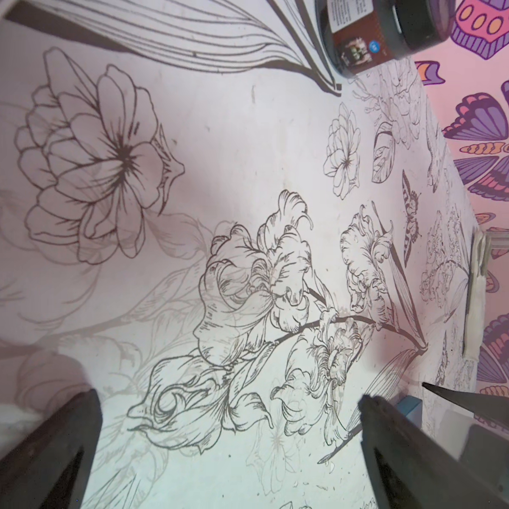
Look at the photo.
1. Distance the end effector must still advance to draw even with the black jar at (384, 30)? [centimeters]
13.7 cm
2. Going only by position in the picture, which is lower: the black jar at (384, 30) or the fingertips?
the fingertips
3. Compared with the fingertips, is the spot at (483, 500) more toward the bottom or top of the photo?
bottom
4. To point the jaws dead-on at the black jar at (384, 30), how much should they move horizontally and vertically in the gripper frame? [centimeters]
8.6 cm right, 12.0 cm up
